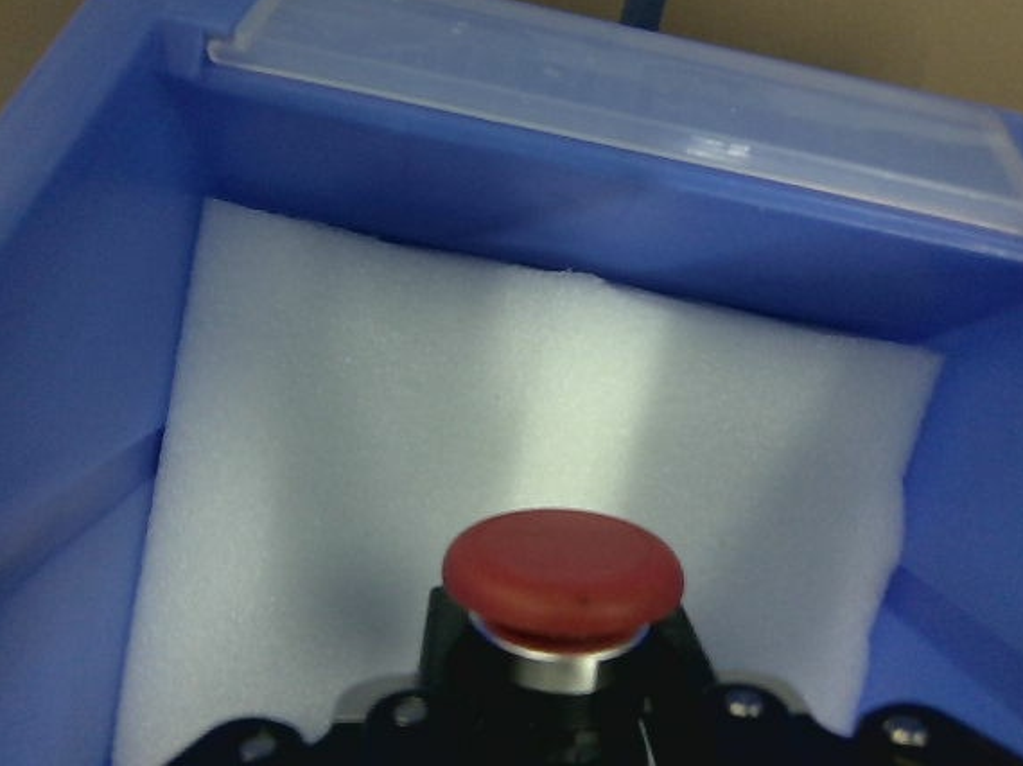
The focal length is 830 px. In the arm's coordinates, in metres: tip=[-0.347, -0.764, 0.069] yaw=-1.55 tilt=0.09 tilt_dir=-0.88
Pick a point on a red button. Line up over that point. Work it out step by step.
Red button: at (555, 578)
Going straight down, the gripper lands at: (552, 638)
Gap right in the image ~ -0.003 m
Gap up in the image ~ 0.021 m
Image right, in the arm's axes = (cos(yaw), sin(yaw)) = (cos(-1.55), sin(-1.55)) = (0.021, -1.000)
Image up, in the arm's axes = (-sin(yaw), cos(yaw)) = (1.000, 0.021)
Move = gap right * image right + gap up * image up = -0.003 * (0.021, -1.000) + 0.021 * (1.000, 0.021) = (0.021, 0.003) m
New position = tip + move = (-0.347, -0.764) + (0.021, 0.003) = (-0.326, -0.761) m
Distance to move = sqrt(0.021**2 + 0.003**2) = 0.021 m
Lined up before moving (within 0.02 m)? 0.021 >= 0.02, so no
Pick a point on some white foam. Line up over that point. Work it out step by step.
White foam: at (375, 397)
Going straight down, the gripper lands at: (552, 638)
Gap right in the image ~ -0.035 m
Gap up in the image ~ 0.044 m
Image right, in the arm's axes = (cos(yaw), sin(yaw)) = (cos(-1.55), sin(-1.55)) = (0.021, -1.000)
Image up, in the arm's axes = (-sin(yaw), cos(yaw)) = (1.000, 0.021)
Move = gap right * image right + gap up * image up = -0.035 * (0.021, -1.000) + 0.044 * (1.000, 0.021) = (0.043, 0.036) m
New position = tip + move = (-0.347, -0.764) + (0.043, 0.036) = (-0.304, -0.728) m
Distance to move = sqrt(0.043**2 + 0.036**2) = 0.056 m
Lined up before moving (within 0.02 m)? 0.056 >= 0.02, so no
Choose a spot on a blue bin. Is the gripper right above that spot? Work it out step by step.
Blue bin: at (253, 74)
Going straight down, the gripper lands at: (552, 638)
Gap right in the image ~ -0.051 m
Gap up in the image ~ 0.105 m
Image right, in the arm's axes = (cos(yaw), sin(yaw)) = (cos(-1.55), sin(-1.55)) = (0.021, -1.000)
Image up, in the arm's axes = (-sin(yaw), cos(yaw)) = (1.000, 0.021)
Move = gap right * image right + gap up * image up = -0.051 * (0.021, -1.000) + 0.105 * (1.000, 0.021) = (0.104, 0.053) m
New position = tip + move = (-0.347, -0.764) + (0.104, 0.053) = (-0.243, -0.711) m
Distance to move = sqrt(0.104**2 + 0.053**2) = 0.117 m
Lined up (within 0.02 m)? 0.117 >= 0.02, so no
